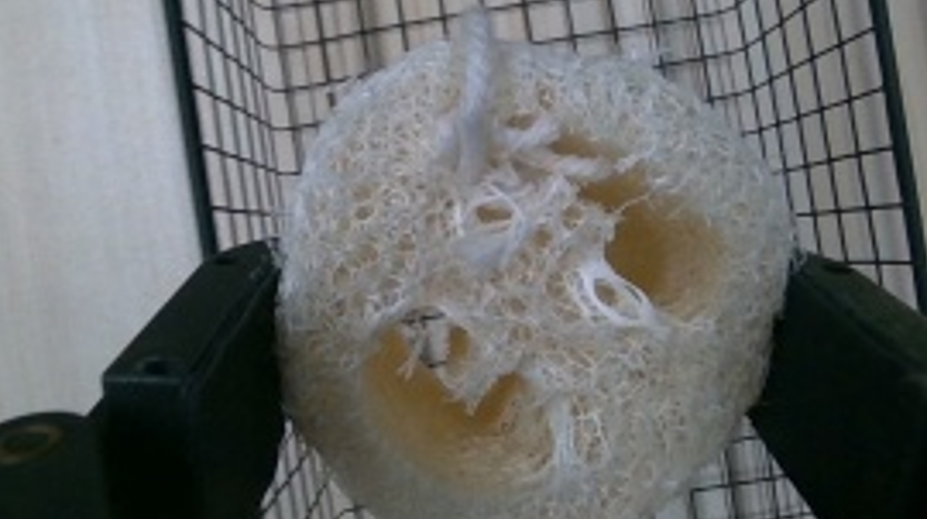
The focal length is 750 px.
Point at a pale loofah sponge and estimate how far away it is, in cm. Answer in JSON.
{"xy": [540, 242], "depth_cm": 7.1}
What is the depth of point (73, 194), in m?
0.234
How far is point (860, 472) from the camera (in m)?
0.071
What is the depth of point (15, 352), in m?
0.234
